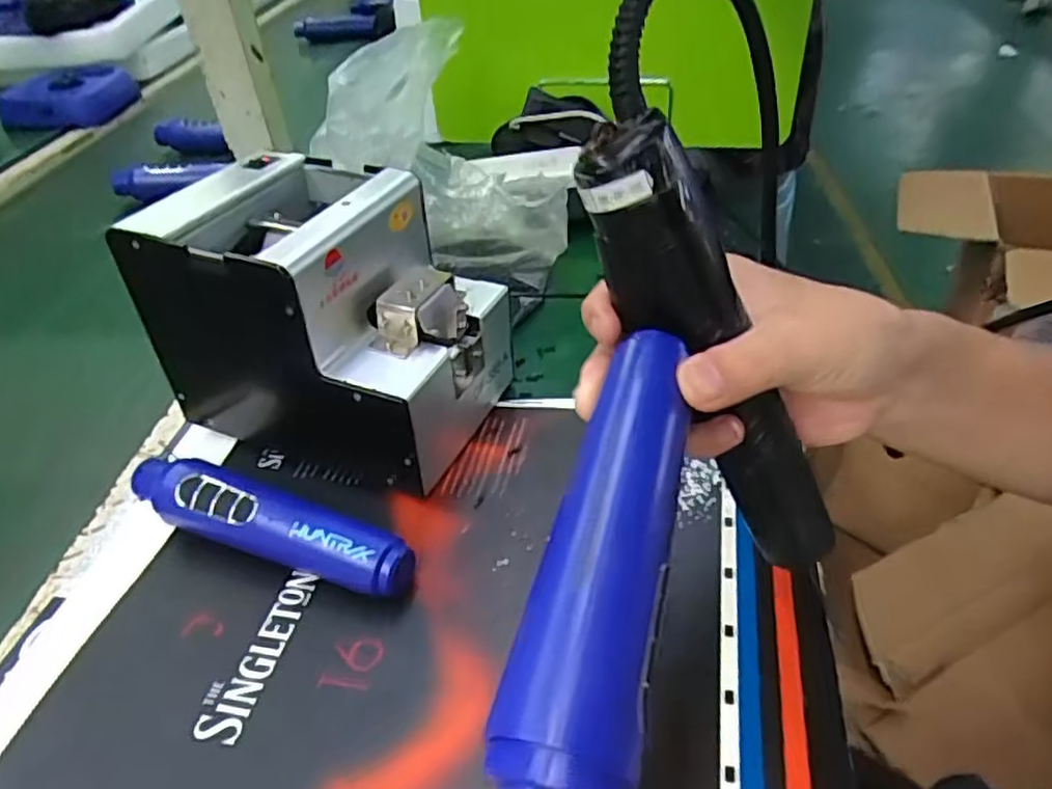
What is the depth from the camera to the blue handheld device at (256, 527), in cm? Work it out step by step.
Opposite edges: (134, 472), (414, 578)
Actual span across the line of sight ≈ 16.3 cm
Span in pixels = √((414 - 134)² + (578 - 472)²) = 299 px
Focal length ≈ 710 px
Depth = focal length · actual span / span in pixels = 710 · 16.3 / 299 = 38.7 cm
